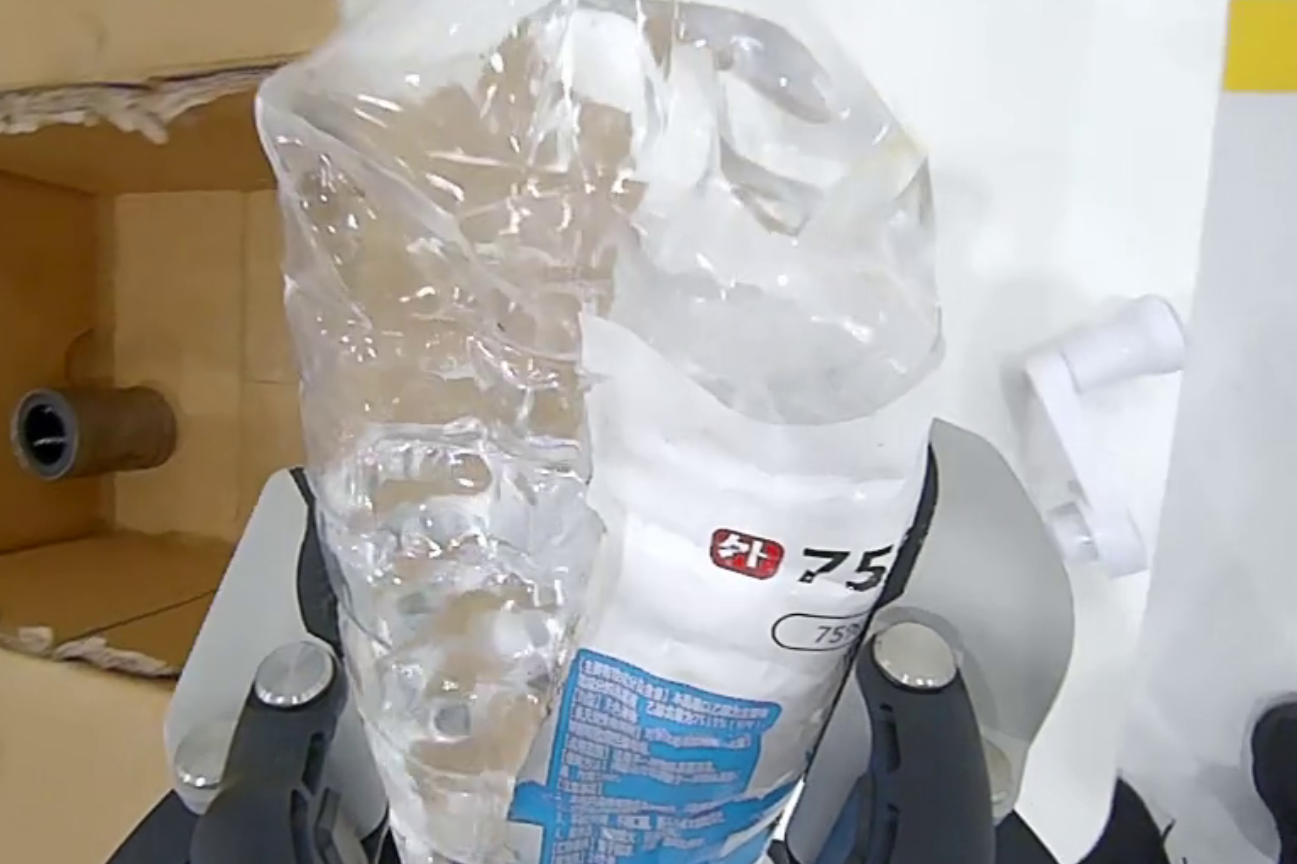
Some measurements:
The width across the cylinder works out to 0.049 m.
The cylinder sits 0.433 m from the camera.
